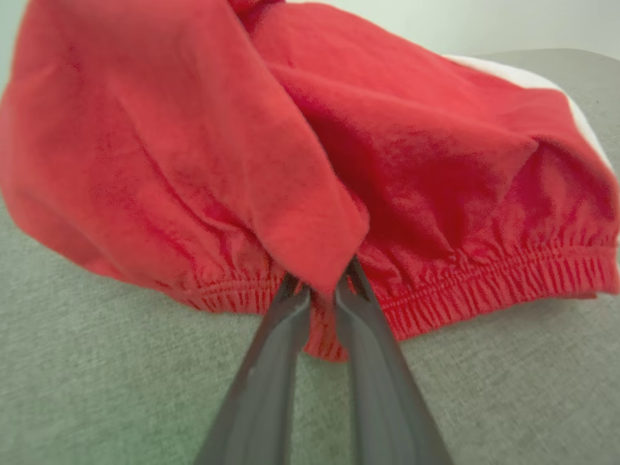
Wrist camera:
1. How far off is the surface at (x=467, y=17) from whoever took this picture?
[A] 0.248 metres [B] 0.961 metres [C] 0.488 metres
[C] 0.488 metres
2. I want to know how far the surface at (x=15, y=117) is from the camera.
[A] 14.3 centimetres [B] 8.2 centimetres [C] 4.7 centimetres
[B] 8.2 centimetres
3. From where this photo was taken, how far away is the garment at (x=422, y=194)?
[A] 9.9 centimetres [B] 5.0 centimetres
[A] 9.9 centimetres
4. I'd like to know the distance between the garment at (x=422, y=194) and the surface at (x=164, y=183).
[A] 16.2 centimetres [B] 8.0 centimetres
[B] 8.0 centimetres
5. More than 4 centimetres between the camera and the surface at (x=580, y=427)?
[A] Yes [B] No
[A] Yes
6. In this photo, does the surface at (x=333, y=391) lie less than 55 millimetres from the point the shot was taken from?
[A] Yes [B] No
[B] No
